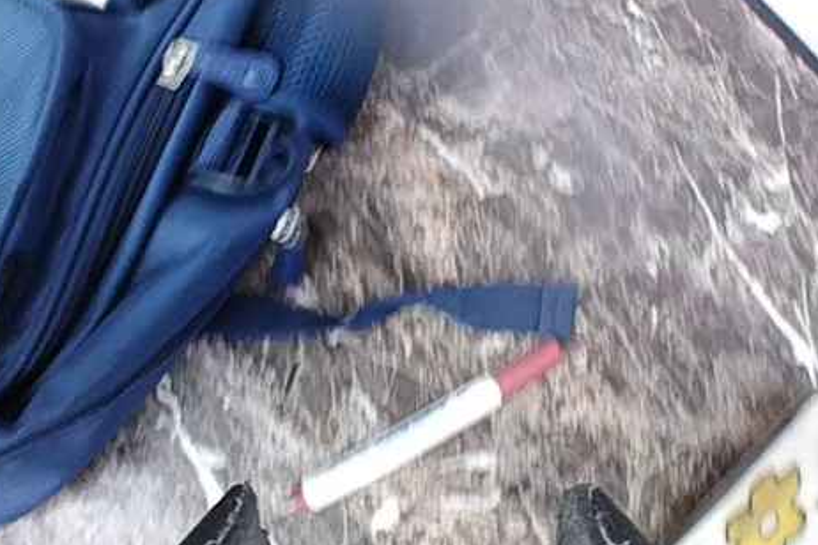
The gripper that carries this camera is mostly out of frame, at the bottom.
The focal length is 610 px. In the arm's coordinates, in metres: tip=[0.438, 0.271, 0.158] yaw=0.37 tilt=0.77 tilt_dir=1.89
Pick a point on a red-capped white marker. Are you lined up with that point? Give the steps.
Red-capped white marker: pixel (425, 429)
Going straight down, the gripper lands at: (399, 457)
Gap right in the image ~ 0.010 m
Gap up in the image ~ 0.011 m
Image right, in the arm's axes = (cos(yaw), sin(yaw)) = (cos(0.37), sin(0.37)) = (0.932, 0.362)
Image up, in the arm's axes = (-sin(yaw), cos(yaw)) = (-0.362, 0.932)
Move = gap right * image right + gap up * image up = 0.010 * (0.932, 0.362) + 0.011 * (-0.362, 0.932) = (0.005, 0.014) m
New position = tip + move = (0.438, 0.271) + (0.005, 0.014) = (0.443, 0.285) m
Length of the move = sqrt(0.005**2 + 0.014**2) = 0.015 m
Lined up (within 0.02 m)? 0.015 < 0.02, so yes
